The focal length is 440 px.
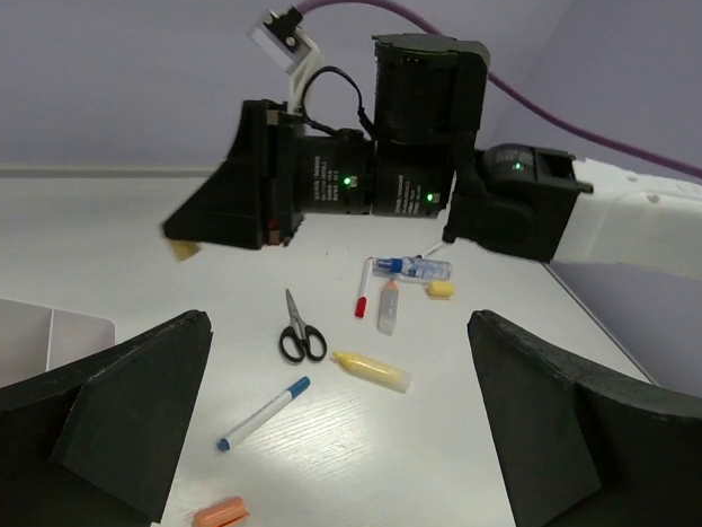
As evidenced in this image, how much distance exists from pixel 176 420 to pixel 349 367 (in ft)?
1.378

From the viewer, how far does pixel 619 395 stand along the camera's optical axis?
0.241ft

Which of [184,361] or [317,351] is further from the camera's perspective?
[317,351]

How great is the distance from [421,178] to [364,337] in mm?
325

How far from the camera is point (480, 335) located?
0.141 metres

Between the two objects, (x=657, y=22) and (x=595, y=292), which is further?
(x=595, y=292)

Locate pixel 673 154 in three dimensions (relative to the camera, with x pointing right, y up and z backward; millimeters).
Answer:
(528, 179, -712)

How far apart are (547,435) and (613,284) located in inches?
33.54

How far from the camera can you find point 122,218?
0.582m

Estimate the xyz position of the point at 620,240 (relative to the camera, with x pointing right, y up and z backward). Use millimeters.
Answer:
(170, 14, -274)

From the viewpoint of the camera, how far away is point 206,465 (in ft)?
1.332

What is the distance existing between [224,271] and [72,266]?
0.171m

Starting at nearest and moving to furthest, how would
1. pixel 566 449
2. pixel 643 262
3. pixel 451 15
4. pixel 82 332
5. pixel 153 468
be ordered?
pixel 566 449 → pixel 153 468 → pixel 643 262 → pixel 82 332 → pixel 451 15

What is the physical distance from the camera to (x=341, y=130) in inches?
12.08

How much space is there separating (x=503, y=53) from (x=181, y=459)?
0.866 metres

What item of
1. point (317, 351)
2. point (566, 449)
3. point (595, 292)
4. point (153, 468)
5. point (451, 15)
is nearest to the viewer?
point (566, 449)

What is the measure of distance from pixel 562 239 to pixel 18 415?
0.287m

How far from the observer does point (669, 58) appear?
2.308 ft

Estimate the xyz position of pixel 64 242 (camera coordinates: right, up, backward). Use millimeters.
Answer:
(-342, 26, -525)

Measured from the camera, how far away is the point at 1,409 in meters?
0.068

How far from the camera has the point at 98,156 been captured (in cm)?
65.0

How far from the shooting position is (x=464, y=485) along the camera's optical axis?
480 millimetres

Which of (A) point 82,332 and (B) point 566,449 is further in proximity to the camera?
(A) point 82,332
